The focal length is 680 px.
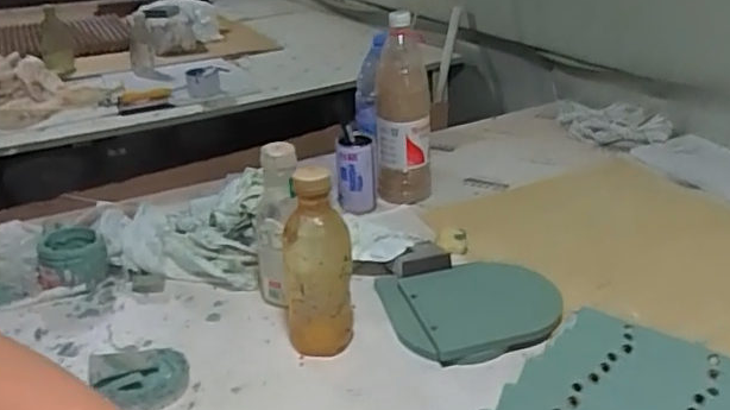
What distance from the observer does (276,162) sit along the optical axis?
2.591 ft

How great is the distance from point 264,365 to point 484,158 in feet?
2.350

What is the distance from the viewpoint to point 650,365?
0.534 m

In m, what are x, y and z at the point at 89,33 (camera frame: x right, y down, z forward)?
(-1.001, -0.623, 2.431)

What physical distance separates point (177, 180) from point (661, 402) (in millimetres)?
965

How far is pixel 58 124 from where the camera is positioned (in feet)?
5.134

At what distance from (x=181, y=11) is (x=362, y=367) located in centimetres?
191.1

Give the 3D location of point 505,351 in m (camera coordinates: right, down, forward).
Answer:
(0.155, 0.160, 0.760)

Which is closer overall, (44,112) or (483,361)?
(483,361)

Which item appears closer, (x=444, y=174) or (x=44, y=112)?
(x=444, y=174)

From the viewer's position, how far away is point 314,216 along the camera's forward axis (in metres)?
0.726

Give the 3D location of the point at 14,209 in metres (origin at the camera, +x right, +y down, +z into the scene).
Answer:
(-0.589, 0.007, 1.138)

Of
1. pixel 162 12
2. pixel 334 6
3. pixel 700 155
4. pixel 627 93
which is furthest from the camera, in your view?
pixel 334 6

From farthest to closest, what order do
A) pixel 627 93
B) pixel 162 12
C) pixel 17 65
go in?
pixel 162 12, pixel 17 65, pixel 627 93

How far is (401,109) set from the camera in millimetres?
1167

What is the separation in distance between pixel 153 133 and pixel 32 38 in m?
0.889

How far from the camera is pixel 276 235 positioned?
0.815m

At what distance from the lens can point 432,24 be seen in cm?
204.0

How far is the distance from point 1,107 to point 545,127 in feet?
4.273

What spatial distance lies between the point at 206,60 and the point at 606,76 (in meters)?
1.204

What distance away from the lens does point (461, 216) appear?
1.147m

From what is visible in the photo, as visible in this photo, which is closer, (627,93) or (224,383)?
(224,383)

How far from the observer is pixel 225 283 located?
91.0 centimetres
